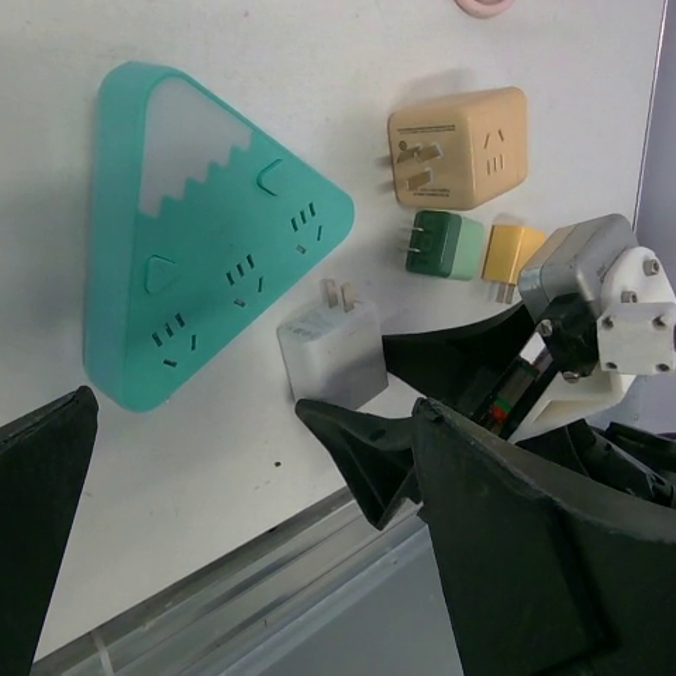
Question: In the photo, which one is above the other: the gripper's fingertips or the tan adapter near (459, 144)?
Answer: the tan adapter near (459, 144)

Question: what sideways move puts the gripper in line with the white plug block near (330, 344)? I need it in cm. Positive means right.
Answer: 3.4

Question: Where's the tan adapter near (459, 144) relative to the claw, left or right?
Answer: right

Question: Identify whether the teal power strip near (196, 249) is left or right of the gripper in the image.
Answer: left

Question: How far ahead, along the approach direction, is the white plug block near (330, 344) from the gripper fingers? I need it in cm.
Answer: 10.5

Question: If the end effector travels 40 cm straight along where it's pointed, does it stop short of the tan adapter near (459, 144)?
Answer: no

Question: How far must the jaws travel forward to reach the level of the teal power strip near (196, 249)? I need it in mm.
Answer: 88

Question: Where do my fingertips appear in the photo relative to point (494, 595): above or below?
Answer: above

